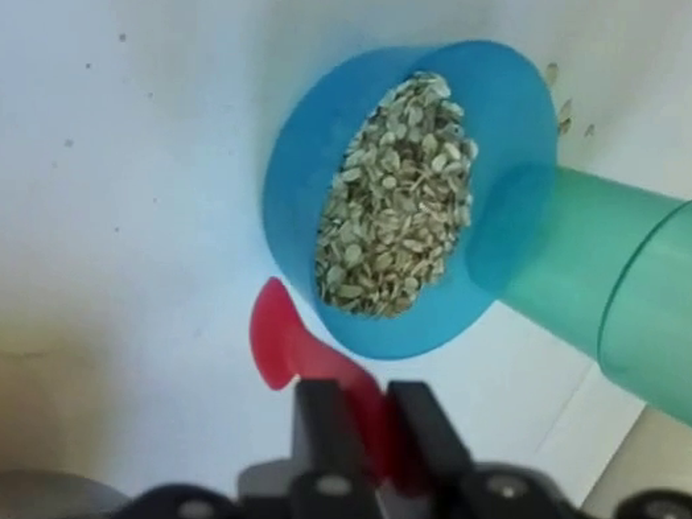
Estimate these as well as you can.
Relative to the camera, the blue bowl at (x=297, y=178) sits at a depth of 34.0 cm.
Between the spot at (x=301, y=42) and the spot at (x=667, y=102), the one that lies farther from the camera is the spot at (x=667, y=102).
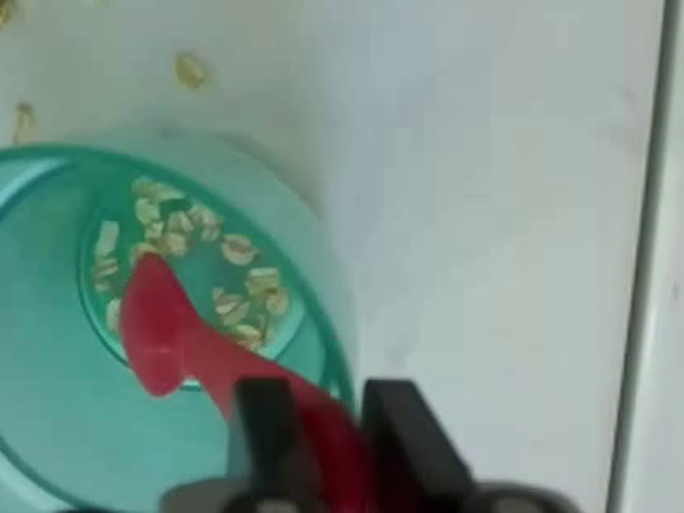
Relative to the camera, the spot at (x=410, y=148) sits at a depth of 31.7 cm.
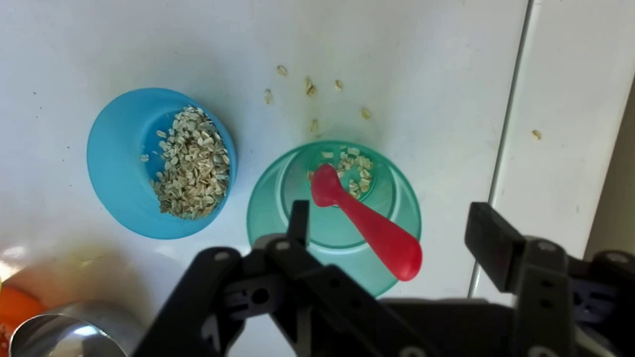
Relative to the camera, the blue bowl at (x=113, y=163) sits at a depth of 30.7 cm.
